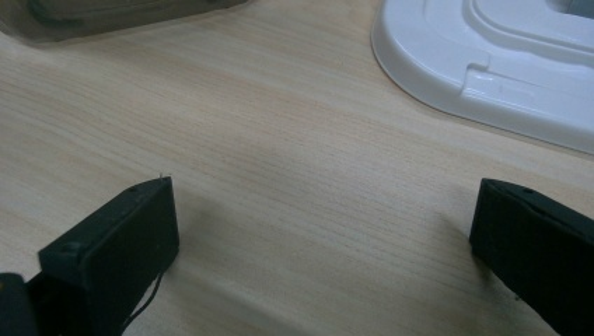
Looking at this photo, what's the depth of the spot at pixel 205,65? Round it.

0.13 metres.

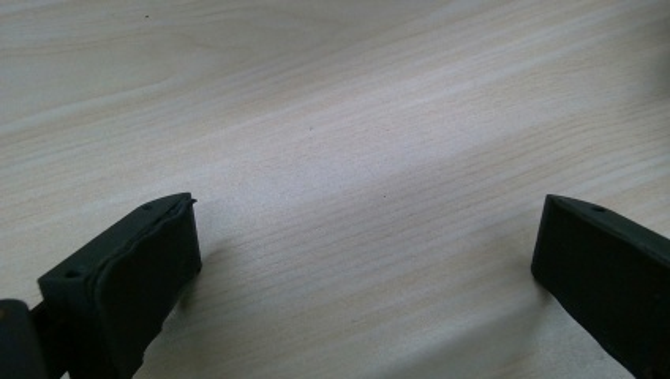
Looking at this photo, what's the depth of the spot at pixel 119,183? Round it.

0.11 metres.

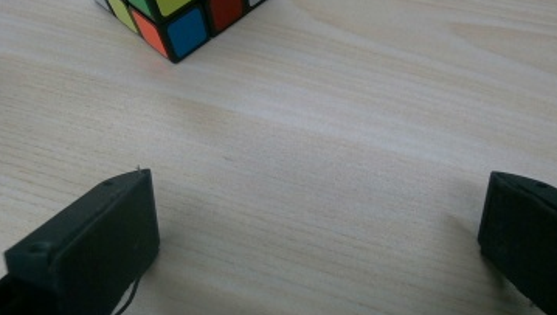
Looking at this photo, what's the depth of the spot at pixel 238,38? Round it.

0.14 metres.

